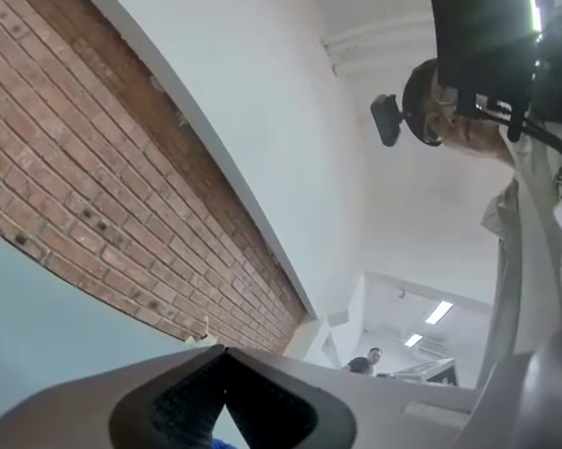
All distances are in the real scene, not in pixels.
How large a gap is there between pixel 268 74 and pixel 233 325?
1.29 m

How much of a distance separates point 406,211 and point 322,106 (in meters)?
1.75

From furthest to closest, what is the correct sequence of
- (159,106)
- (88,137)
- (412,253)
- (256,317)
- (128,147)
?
1. (412,253)
2. (256,317)
3. (159,106)
4. (128,147)
5. (88,137)

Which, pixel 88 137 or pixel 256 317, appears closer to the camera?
pixel 88 137

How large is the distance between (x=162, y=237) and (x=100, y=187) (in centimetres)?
27.4

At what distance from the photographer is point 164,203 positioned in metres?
0.64

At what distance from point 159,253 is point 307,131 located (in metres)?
0.99

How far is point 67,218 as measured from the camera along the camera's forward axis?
0.37 metres

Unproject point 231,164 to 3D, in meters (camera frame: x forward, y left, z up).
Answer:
(0.743, 0.176, 0.229)

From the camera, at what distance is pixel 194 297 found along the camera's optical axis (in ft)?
2.61

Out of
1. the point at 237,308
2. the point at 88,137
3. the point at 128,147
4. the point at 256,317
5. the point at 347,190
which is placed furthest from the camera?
the point at 347,190

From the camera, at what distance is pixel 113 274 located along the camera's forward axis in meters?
0.49

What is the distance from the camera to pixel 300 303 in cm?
177.8

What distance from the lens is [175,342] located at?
0.69 metres

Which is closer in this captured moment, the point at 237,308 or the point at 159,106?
the point at 159,106

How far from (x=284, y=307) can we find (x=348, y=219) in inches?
38.89

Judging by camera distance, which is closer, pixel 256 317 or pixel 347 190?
pixel 256 317

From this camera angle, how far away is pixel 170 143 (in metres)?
0.63

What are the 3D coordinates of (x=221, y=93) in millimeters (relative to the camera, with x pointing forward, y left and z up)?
(631, 181, 460)

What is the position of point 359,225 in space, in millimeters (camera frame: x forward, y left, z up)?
(2294, -868, 2)

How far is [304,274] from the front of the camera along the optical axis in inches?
53.41

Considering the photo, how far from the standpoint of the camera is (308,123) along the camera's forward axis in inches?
44.99

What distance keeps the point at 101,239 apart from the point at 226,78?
0.70 metres
